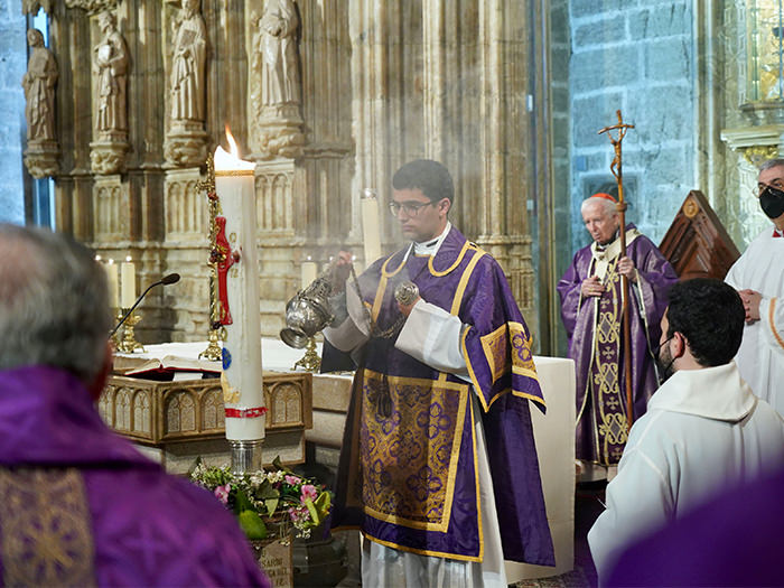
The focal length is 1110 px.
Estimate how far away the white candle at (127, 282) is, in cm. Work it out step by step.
Endpoints: (127, 256), (128, 308)
Actual size ≈ 29.8 cm
Size in pixels = √((128 − 127)² + (308 − 256)²) = 52 px
Depth = focal length × actual size ÷ size in pixels = 1110 × 29.8 ÷ 52 = 636.1 cm
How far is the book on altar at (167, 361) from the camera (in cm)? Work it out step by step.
Endpoints: (113, 364), (220, 362)
Actual size ≈ 34.8 cm
Size in pixels = √((220 − 113)² + (364 − 362)²) = 107 px
Depth = focal length × actual size ÷ size in pixels = 1110 × 34.8 ÷ 107 = 361.0 cm
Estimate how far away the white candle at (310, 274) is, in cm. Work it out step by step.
Endpoints: (307, 255), (307, 286)
Actual size ≈ 15.3 cm
Size in pixels = 286 − 255 = 31 px
Depth = focal length × actual size ÷ size in pixels = 1110 × 15.3 ÷ 31 = 547.8 cm
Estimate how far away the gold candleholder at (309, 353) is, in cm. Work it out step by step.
Endpoints: (313, 336), (313, 373)
Actual size ≈ 16.0 cm
Size in pixels = 373 − 336 = 37 px
Depth = focal length × actual size ÷ size in pixels = 1110 × 16.0 ÷ 37 = 480.0 cm
